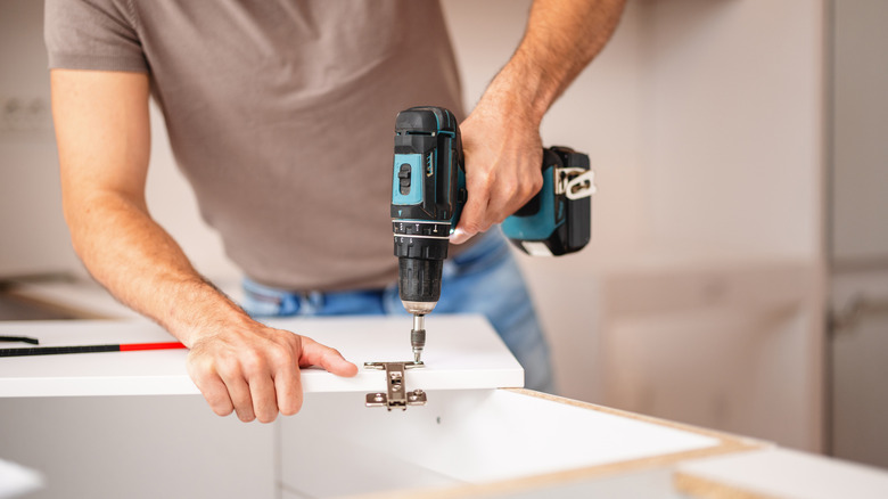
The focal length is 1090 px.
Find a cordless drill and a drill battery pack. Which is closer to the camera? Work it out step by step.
Cordless drill: pixel (446, 199), depth ≈ 97.8 cm
Drill battery pack: pixel (556, 207), depth ≈ 111.3 cm
Comparison: 97.8 < 111.3
Closer to the camera: cordless drill
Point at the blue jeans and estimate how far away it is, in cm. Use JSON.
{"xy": [460, 294], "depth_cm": 142.4}
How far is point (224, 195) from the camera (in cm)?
136.6
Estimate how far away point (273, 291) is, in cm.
143.4
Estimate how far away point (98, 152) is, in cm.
120.7
